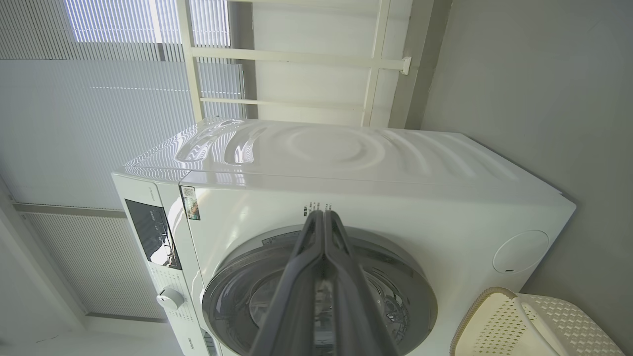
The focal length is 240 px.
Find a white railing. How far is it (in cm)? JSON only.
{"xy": [374, 63], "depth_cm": 96.4}
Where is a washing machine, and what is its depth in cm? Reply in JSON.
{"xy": [453, 219], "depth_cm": 39.0}
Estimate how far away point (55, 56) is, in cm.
104.5
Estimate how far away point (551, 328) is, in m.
0.32
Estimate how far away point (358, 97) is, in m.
1.07
